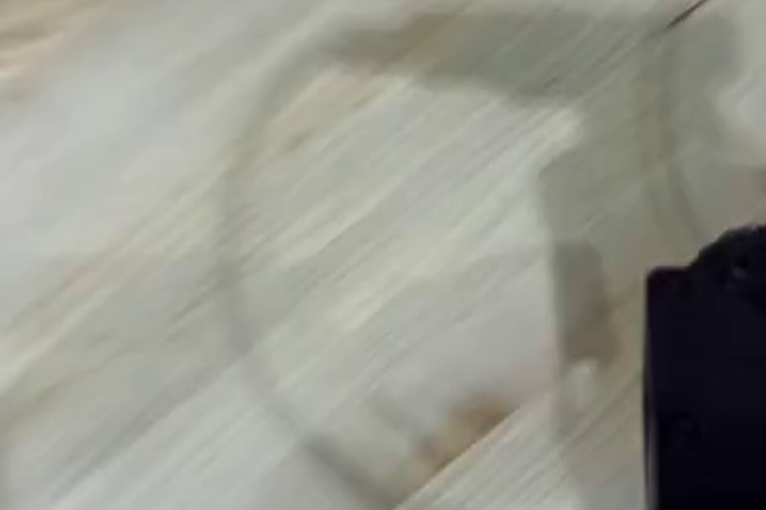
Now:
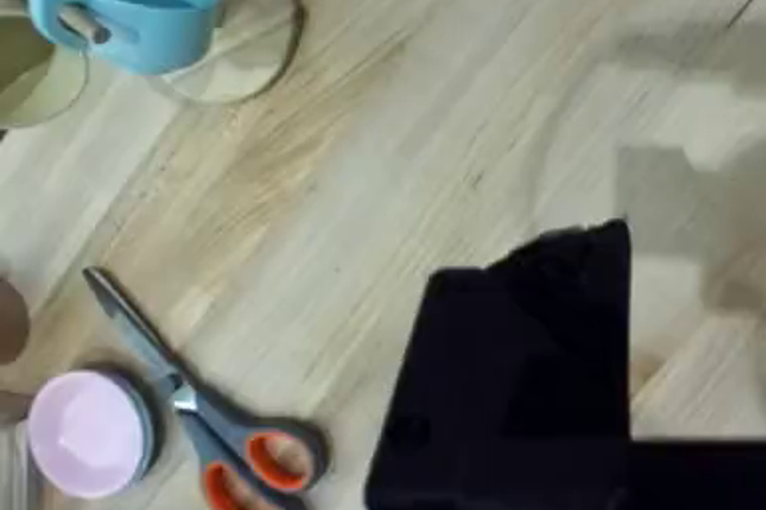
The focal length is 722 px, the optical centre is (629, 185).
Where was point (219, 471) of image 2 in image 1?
out of view
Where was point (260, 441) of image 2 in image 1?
out of view
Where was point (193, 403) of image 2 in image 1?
out of view
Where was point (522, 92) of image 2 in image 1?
[389, 38]
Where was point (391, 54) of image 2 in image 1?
out of view
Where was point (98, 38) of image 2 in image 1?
out of view
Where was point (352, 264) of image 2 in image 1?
[65, 222]
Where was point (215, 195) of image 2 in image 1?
out of view
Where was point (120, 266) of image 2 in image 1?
out of view
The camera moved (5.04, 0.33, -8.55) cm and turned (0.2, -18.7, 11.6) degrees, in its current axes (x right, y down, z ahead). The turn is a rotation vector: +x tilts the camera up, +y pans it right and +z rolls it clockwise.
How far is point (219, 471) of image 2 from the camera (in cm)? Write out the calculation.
Match in image 1: out of view, so can't triangulate
Depth by eye ≈ 43.5 cm
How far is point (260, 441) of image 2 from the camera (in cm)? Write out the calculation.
Match in image 1: out of view, so can't triangulate
Depth by eye ≈ 43.2 cm
